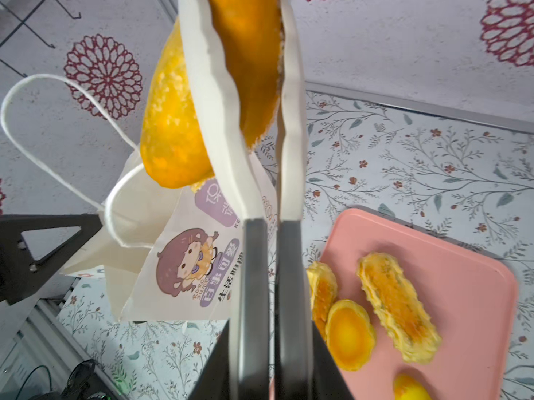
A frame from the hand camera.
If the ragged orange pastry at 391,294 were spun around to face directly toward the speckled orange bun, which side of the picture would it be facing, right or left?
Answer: left
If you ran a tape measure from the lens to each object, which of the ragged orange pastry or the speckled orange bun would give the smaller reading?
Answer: the speckled orange bun
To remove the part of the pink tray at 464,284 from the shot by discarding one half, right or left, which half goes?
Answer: right
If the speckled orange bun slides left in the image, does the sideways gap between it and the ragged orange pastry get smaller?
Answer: no
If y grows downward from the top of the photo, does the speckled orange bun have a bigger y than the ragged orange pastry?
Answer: no
